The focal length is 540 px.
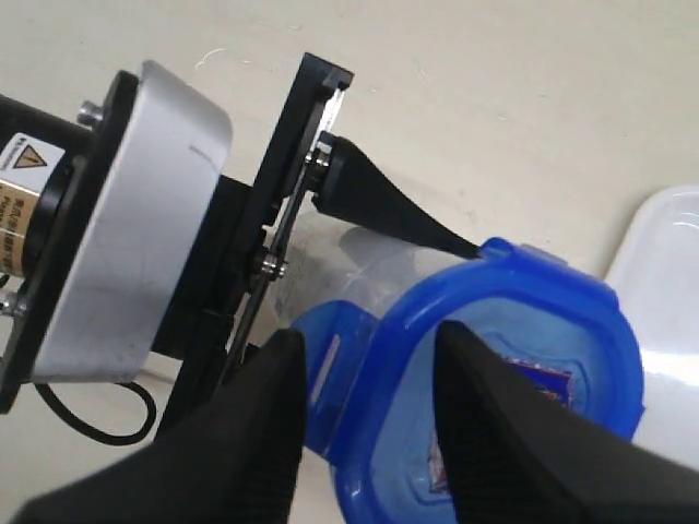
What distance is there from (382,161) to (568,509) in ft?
0.890

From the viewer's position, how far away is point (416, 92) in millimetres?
317

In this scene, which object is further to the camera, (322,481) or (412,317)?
(322,481)

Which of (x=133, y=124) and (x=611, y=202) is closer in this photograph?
(x=133, y=124)

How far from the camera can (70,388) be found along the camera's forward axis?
31.3cm

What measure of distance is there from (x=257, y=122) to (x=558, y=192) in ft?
0.585

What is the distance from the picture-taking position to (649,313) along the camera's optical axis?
0.957 feet

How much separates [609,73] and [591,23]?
0.105ft

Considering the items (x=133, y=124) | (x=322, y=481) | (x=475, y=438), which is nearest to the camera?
(x=475, y=438)

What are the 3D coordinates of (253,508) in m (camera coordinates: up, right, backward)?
(-0.034, -0.012, -0.068)

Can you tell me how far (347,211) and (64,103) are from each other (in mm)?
259

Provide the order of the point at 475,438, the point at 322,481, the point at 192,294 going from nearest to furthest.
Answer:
the point at 475,438, the point at 192,294, the point at 322,481

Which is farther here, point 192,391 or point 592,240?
point 592,240

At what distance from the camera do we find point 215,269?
0.479ft

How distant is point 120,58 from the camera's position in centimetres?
33.2

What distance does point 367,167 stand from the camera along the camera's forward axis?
0.152 m

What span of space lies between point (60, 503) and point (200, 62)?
0.310 m

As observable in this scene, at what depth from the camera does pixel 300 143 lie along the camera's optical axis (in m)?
0.143

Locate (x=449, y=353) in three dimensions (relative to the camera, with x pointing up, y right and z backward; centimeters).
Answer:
(-2.2, 1.9, -10.1)

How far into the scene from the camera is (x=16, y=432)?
313 mm

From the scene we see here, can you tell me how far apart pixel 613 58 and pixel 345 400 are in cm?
28.3

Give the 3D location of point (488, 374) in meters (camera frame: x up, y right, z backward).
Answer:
(-0.023, 0.024, -0.091)

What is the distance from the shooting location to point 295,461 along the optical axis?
0.104 m
